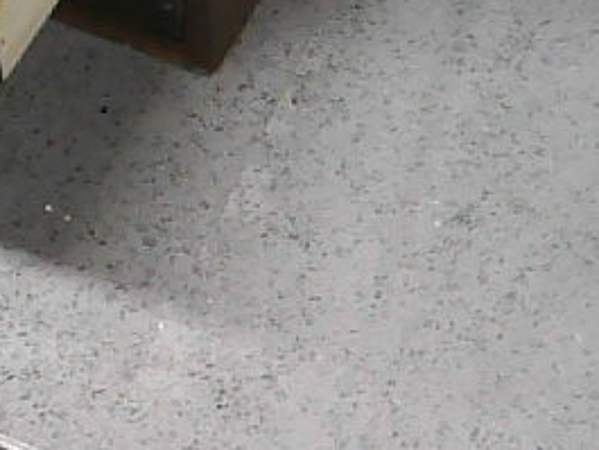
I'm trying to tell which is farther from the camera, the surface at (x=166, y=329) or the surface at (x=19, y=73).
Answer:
The surface at (x=19, y=73)
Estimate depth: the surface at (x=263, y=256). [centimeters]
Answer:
Approximately 39.9 cm
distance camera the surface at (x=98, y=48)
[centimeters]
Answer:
Approximately 44.9 cm
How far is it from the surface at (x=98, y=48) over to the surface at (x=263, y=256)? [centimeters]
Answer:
Approximately 11.8 cm
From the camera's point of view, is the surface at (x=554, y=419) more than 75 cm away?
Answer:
No
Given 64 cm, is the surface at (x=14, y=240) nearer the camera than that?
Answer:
Yes
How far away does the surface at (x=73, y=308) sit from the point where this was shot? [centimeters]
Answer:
Approximately 37.9 cm
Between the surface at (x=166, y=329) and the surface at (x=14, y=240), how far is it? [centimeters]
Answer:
Approximately 6.6 cm
